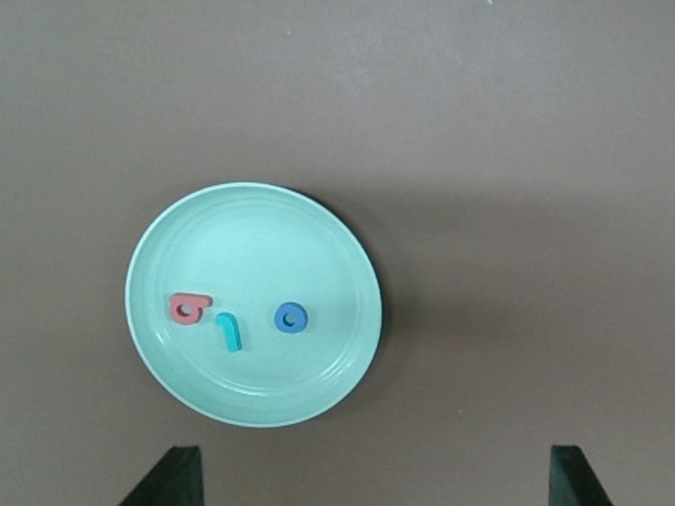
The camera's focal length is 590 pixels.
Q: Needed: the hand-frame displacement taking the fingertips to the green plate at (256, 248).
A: left 11.6 cm, up 2.6 cm and forward 30.5 cm
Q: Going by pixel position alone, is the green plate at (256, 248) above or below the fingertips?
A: above
